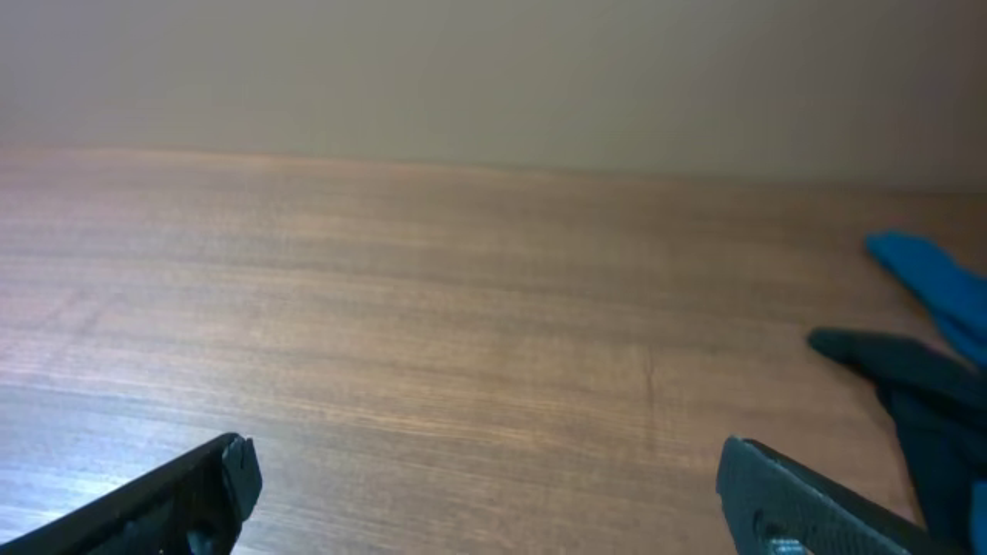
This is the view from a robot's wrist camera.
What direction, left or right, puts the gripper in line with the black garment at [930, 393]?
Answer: Right, as far as I can tell.
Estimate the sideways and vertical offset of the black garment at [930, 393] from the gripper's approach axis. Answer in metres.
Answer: It's 0.285 m right and 0.132 m down.
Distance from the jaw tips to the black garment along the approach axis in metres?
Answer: Around 0.190 m forward.
